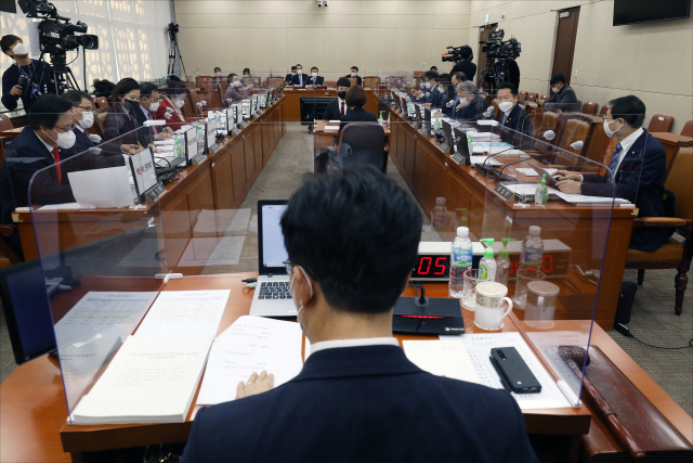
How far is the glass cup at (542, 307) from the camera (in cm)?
151.9
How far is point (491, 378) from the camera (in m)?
1.24
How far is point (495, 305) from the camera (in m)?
1.41
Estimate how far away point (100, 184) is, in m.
1.92
